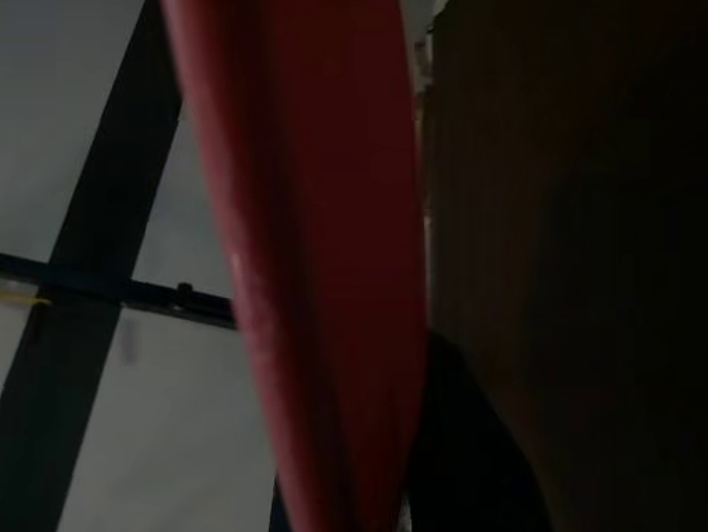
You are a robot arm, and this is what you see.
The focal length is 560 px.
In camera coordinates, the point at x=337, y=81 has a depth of 8.8 cm.
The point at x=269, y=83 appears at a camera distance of 7.0 cm.
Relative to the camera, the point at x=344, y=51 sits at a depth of 9.1 cm.
